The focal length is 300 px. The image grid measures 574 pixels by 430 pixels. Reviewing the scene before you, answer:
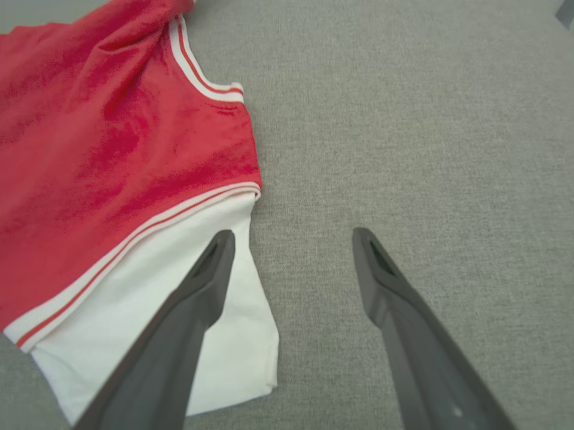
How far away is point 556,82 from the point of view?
0.763 feet

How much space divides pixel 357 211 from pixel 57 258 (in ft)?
0.611

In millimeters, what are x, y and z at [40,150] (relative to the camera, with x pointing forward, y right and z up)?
(207, -180, 47)

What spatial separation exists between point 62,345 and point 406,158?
0.754 ft

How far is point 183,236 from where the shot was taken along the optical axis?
0.163 m

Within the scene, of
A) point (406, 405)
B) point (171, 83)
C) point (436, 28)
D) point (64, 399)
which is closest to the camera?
point (406, 405)

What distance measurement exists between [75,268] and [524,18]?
43.9cm

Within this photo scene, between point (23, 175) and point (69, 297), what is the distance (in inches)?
4.20

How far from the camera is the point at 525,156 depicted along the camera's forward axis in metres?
0.196

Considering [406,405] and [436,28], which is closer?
[406,405]

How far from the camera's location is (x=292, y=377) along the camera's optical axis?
0.150m

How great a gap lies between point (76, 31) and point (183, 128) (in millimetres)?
137

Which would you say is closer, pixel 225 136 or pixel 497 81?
pixel 225 136

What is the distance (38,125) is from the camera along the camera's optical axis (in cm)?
21.8

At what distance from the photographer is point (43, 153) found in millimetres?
201

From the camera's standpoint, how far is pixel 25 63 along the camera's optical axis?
217 mm

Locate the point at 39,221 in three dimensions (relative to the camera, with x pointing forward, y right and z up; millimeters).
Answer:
(183, -159, -4)

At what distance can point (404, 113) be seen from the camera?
215mm

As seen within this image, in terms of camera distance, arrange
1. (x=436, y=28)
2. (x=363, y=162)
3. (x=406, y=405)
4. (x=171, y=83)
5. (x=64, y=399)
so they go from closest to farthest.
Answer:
(x=406, y=405) < (x=64, y=399) < (x=363, y=162) < (x=171, y=83) < (x=436, y=28)

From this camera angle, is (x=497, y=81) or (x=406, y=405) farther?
(x=497, y=81)

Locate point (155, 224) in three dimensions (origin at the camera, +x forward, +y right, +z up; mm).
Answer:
(167, -75, -5)

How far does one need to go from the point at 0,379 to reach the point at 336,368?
0.611 feet

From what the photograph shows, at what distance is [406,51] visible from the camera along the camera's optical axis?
0.248 m
